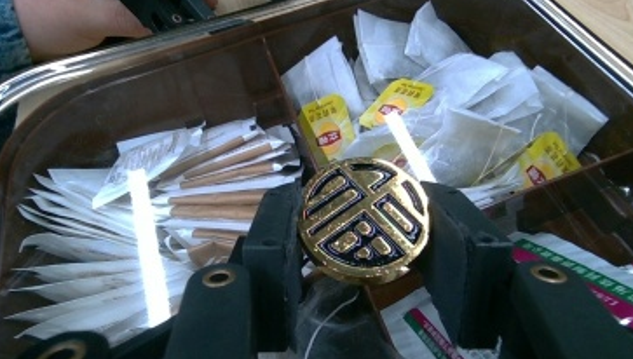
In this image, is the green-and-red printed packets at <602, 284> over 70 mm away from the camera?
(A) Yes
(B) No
(A)
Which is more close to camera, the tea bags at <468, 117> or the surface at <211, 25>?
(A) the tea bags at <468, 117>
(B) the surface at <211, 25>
(A)
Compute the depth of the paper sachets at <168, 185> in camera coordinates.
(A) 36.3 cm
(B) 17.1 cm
(B)
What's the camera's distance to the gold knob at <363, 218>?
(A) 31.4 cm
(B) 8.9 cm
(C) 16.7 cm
(B)
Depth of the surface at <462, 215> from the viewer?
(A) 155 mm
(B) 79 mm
(B)
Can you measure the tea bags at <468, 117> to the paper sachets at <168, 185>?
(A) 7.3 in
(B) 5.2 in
(B)
